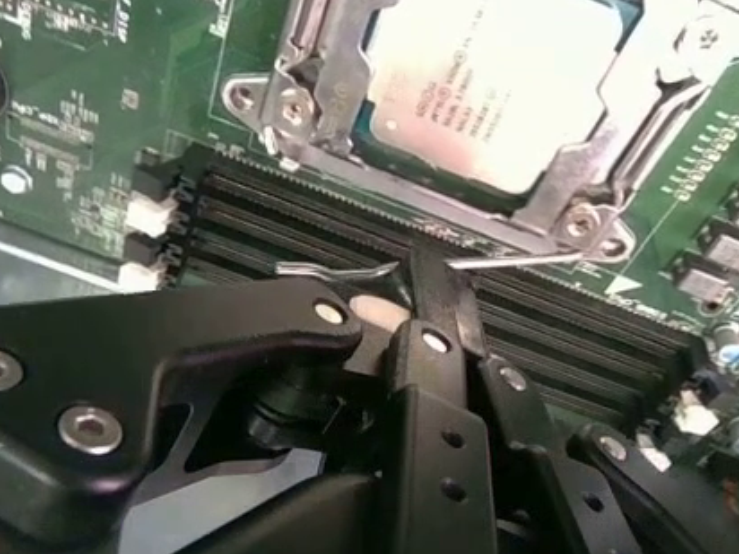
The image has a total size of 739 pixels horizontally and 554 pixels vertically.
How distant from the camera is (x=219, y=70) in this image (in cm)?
16.4

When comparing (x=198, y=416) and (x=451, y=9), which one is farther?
(x=451, y=9)

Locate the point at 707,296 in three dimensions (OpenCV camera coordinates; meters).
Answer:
(0.083, 0.005, 0.172)

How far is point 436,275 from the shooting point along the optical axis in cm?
14.7

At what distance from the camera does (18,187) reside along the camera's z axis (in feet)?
0.625

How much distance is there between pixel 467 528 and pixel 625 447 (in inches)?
2.17

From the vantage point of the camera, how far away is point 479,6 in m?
0.139

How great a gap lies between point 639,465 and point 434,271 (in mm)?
55

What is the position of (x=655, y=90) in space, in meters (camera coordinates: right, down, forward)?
(0.058, -0.038, 0.146)

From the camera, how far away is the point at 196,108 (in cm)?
17.1

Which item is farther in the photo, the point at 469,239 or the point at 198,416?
the point at 469,239

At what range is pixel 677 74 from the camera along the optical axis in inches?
5.68

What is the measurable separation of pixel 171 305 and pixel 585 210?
105mm

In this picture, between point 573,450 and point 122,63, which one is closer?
point 573,450

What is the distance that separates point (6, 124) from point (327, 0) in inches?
3.64

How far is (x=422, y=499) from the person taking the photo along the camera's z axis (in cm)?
7.6

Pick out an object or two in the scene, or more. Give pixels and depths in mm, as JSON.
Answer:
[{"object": "socket", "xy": [325, 29], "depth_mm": 148}, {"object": "cpu", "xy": [499, 65], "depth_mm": 145}]

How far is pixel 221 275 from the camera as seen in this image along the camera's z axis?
19.5cm
